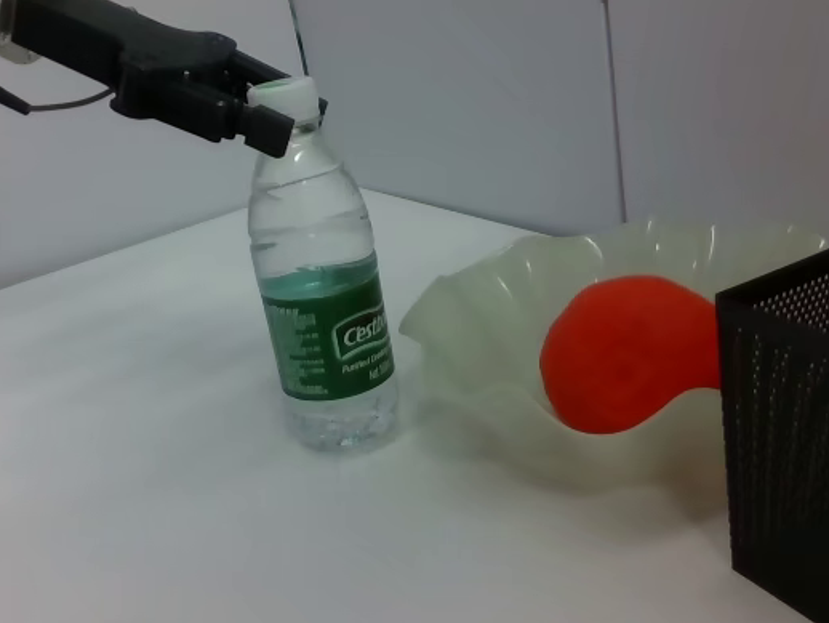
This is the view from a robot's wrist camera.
(1) how wide is the bottle, more than 3.3 centimeters?
Solution: yes
(2) Please tell me how long the bottle is. I need it in centimetres.
Solution: about 18.1 centimeters
